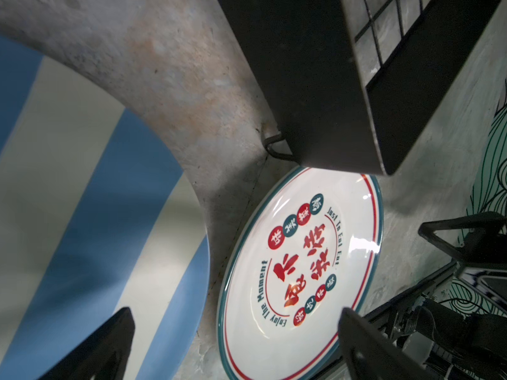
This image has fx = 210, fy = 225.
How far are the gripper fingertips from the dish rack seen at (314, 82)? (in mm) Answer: 97 millimetres
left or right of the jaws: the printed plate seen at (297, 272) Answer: right
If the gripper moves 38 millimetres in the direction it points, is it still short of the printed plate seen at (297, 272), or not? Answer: yes
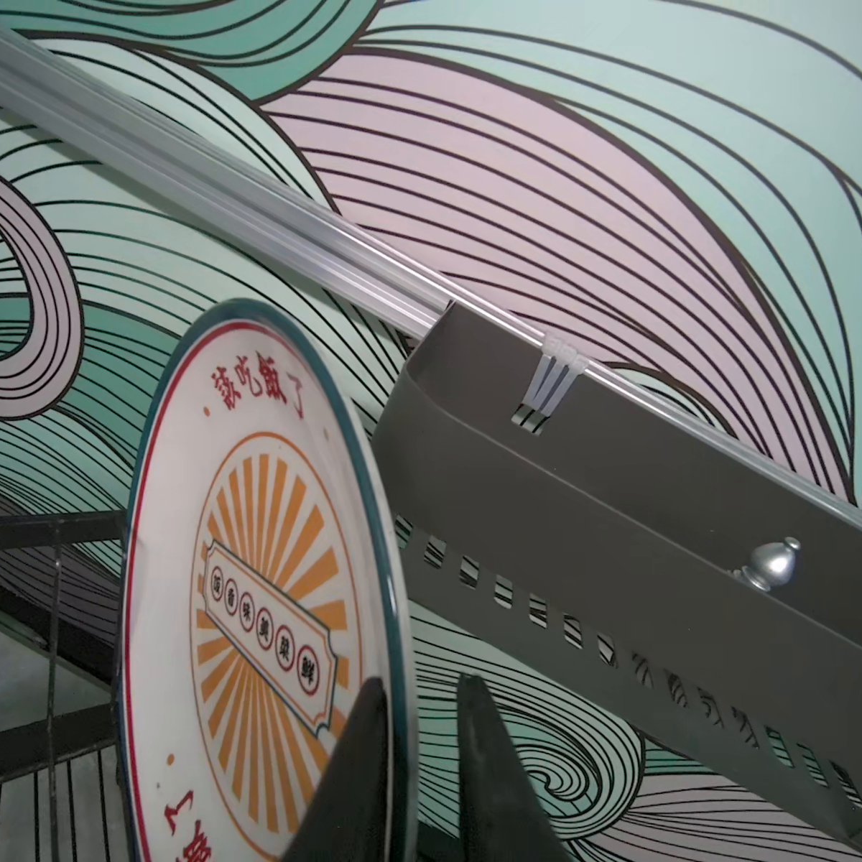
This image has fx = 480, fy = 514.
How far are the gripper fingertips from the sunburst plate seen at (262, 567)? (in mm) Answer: 89 millimetres
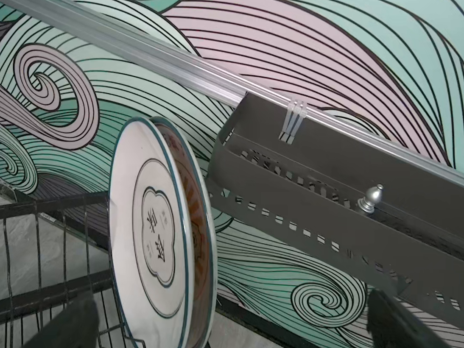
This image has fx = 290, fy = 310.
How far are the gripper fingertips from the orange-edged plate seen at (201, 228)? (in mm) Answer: 98 millimetres
